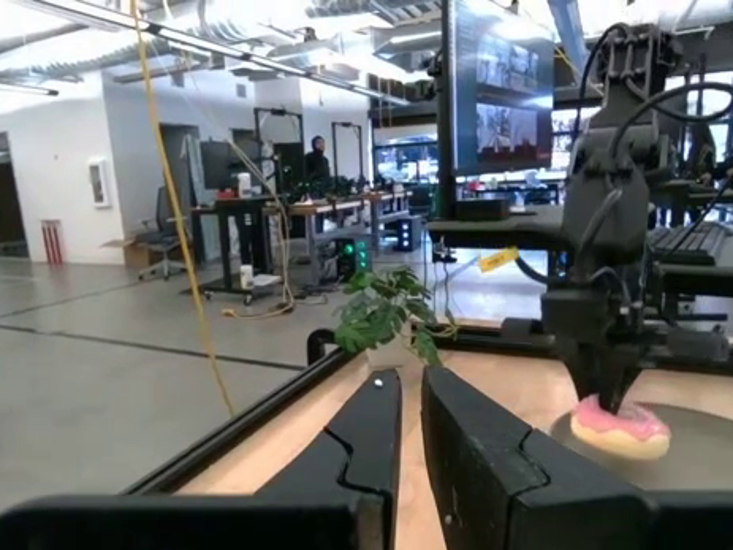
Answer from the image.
[request] Say whether the arm needs to shift left or right to align with the pink donut at (630, 435). Reply in plain English.
[reply] Looks like right.
[request] How far does the camera sit from the pink donut at (630, 435)? Reply in plain English.
[reply] About 41.5 centimetres.
[request] Which one, up or down in the camera frame, makes the tool point straight at the pink donut at (630, 435)? Reply in plain English.
[reply] Go down.
